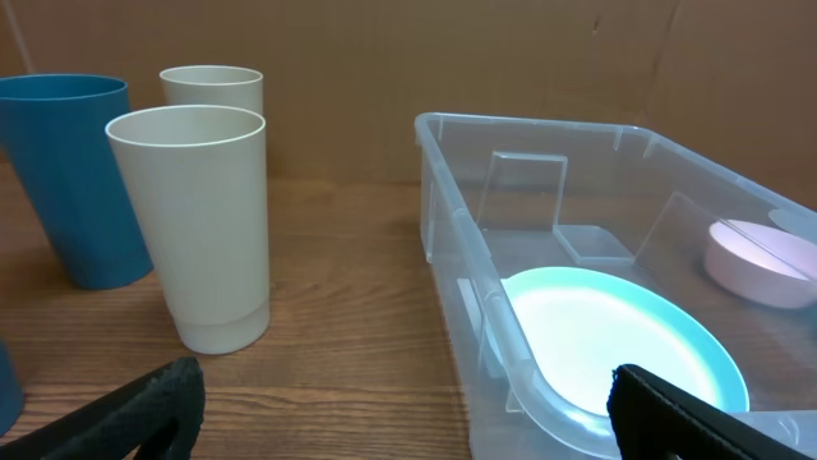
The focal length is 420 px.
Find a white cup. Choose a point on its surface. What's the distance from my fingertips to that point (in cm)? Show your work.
Where the fingertips would meet: pixel (406, 378), depth ≈ 9.5 cm
White cup: pixel (188, 147), depth ≈ 22.3 cm
Ahead = object depth − fingertip depth = 22.3 − 9.5 = 12.8 cm
Right of the fingertips ≈ -11.9 cm
Down from the fingertips ≈ -7.9 cm
Total distance = √(ahead² + right² + down²) = √(12.8² + (-11.9)² + (-7.9)²) = 19.2 cm
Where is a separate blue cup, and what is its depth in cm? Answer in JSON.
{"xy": [58, 107], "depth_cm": 27.8}
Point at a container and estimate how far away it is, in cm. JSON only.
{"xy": [554, 193], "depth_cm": 49.6}
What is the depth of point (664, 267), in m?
0.445
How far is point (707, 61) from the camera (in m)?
0.557
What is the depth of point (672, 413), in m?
0.073
